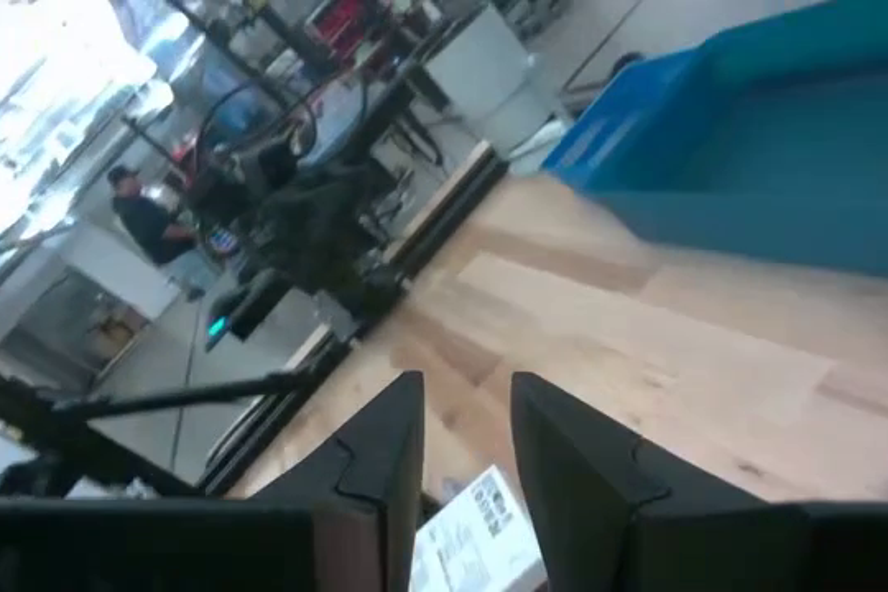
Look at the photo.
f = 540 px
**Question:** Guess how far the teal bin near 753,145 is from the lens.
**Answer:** 42.8 centimetres

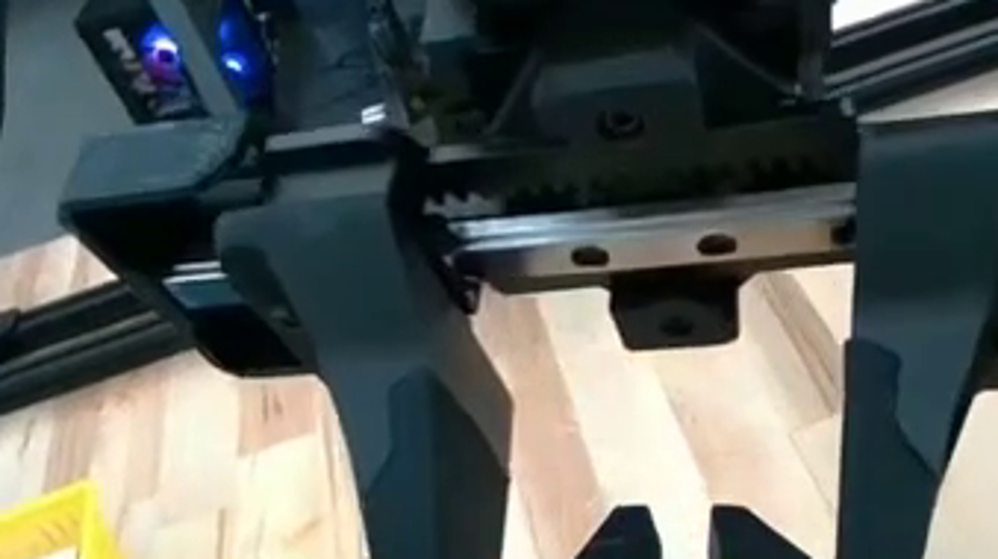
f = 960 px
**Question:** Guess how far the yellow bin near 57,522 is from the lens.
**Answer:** 42.7 centimetres

